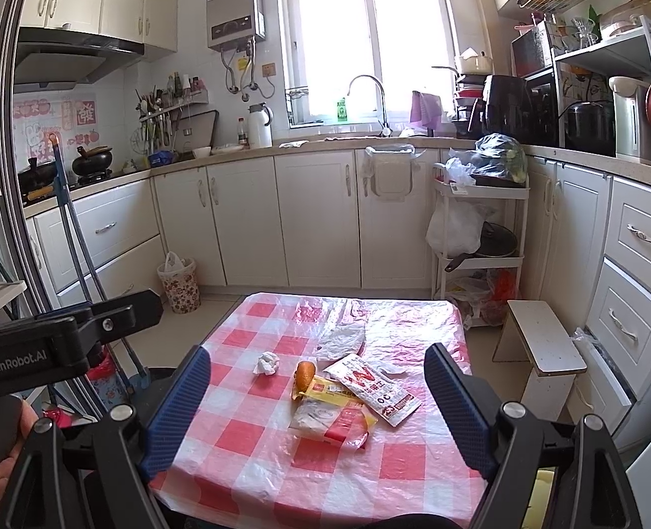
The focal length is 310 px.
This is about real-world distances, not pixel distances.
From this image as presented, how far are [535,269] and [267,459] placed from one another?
45.30 inches

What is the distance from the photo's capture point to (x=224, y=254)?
156.9 cm

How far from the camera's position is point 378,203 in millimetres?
1308

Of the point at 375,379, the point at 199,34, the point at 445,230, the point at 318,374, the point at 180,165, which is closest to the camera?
the point at 375,379

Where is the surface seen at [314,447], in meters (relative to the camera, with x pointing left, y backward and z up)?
(0.013, -0.344, -0.233)

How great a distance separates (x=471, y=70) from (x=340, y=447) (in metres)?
1.72

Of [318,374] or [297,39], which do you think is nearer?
[318,374]

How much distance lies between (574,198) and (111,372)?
156.6cm

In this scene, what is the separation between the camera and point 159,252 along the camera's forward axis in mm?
1569

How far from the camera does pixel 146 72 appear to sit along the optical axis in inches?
64.37

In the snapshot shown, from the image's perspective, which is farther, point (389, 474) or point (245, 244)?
point (245, 244)

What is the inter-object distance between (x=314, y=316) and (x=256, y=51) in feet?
5.89

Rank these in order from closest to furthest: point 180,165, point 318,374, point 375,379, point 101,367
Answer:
1. point 375,379
2. point 318,374
3. point 101,367
4. point 180,165

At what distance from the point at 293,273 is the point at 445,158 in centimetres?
90.7

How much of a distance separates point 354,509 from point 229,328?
45.7cm

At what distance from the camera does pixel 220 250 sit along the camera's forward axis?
156.4cm

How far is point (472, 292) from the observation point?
1.21 metres

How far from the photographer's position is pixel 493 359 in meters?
1.00

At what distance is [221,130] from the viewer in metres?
1.81

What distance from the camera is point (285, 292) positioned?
1.60m

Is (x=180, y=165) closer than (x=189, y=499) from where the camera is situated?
No

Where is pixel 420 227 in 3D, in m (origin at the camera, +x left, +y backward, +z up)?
(-0.414, -1.296, 0.161)

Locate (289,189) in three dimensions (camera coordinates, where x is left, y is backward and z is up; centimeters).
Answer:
(16.3, -137.6, 34.5)
